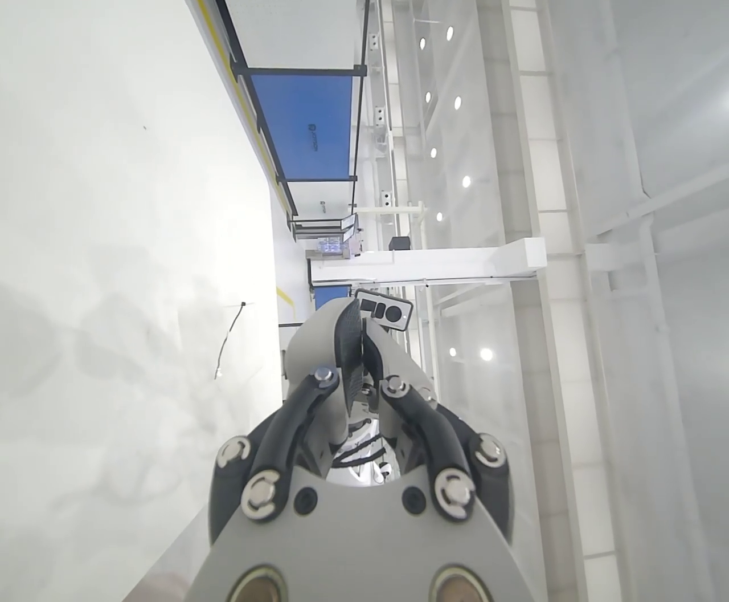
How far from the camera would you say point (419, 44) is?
Close to 438.1 cm.
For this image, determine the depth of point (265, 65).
Point (265, 65) sits about 176.2 cm away.
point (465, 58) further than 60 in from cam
Yes
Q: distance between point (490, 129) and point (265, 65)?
~277.3 cm
